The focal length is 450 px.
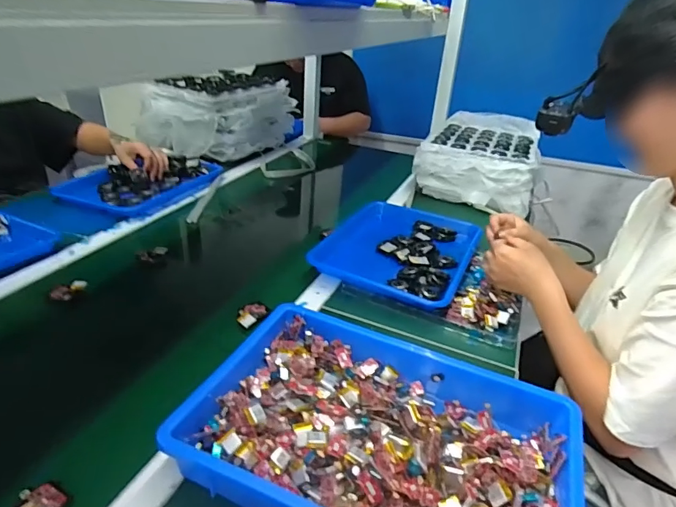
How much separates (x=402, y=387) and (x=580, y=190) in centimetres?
165.3

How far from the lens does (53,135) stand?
47.11 inches

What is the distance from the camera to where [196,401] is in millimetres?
464

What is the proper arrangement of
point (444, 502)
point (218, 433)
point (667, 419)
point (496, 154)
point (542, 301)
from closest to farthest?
point (444, 502) → point (218, 433) → point (667, 419) → point (542, 301) → point (496, 154)

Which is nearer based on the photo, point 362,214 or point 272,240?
point 362,214

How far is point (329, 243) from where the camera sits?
0.834 m

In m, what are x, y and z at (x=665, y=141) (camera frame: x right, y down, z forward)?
(0.413, -0.141, 0.568)

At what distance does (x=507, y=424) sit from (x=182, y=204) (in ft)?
2.578

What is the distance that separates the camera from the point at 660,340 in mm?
526

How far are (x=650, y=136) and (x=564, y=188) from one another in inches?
55.95

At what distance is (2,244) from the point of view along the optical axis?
0.801 m

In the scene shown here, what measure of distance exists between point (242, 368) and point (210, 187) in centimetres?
65.2

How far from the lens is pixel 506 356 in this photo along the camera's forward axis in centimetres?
63.7

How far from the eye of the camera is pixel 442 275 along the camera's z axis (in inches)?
29.07

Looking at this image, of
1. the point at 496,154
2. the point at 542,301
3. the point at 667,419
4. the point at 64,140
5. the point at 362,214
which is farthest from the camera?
the point at 64,140

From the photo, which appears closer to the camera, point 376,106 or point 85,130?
point 85,130

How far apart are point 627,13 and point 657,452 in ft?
1.838

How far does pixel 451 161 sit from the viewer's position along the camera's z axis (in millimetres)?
1072

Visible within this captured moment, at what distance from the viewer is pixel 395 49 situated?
1.764 meters

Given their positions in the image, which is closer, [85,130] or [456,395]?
[456,395]

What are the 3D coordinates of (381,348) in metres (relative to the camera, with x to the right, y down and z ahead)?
(0.056, 0.120, 0.573)

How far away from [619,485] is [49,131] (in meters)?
1.434

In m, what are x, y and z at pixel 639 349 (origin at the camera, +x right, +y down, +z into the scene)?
(0.367, 0.117, 0.550)
